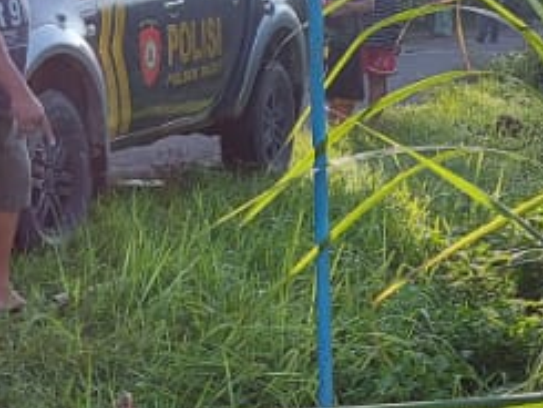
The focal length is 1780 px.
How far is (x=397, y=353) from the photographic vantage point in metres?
5.58

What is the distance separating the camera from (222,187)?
899 centimetres

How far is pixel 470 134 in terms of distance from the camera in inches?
459

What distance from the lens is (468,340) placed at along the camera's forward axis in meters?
5.78

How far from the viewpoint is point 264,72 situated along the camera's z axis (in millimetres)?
10416

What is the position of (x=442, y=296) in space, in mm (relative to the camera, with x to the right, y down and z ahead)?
(594, 321, 6221)

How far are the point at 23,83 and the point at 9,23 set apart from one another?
0.35m

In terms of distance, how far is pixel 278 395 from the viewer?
5344 millimetres

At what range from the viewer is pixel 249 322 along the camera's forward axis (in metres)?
5.85

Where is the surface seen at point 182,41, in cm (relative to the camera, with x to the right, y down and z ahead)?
(-45, -83, 900)

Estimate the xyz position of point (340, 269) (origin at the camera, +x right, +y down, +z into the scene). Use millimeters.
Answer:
(255, 244, 6632)

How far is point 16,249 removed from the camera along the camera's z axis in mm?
7460

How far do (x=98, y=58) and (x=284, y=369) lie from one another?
9.40 feet

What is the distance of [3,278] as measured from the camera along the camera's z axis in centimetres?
638

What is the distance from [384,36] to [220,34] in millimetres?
2351

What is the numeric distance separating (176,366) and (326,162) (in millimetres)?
2646
